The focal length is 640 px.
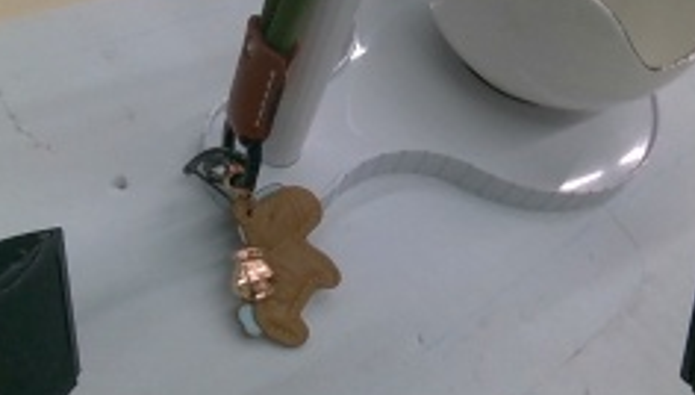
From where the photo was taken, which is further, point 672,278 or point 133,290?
point 672,278

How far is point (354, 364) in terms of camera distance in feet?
0.749

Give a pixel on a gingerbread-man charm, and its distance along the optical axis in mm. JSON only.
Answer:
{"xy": [281, 266], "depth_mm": 227}

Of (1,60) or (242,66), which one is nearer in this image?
(242,66)

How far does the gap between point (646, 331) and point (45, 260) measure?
0.263 metres

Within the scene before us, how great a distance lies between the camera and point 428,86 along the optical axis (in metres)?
0.297

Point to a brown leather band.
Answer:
[260,75]

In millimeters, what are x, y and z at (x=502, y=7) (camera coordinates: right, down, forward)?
(59, -73, 253)

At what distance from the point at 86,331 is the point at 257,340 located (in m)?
0.057

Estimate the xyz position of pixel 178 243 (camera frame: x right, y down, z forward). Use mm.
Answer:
(-63, 17, 232)

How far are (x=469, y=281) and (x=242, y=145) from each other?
0.360 ft

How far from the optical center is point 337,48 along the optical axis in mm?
204

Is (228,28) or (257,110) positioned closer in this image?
(257,110)

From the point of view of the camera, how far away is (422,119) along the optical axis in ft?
0.933

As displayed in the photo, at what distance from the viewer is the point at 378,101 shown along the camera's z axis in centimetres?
28.3

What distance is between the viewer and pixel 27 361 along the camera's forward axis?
0.244 ft

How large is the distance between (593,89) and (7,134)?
232mm

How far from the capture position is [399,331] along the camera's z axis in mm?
241

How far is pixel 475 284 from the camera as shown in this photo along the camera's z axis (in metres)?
0.263
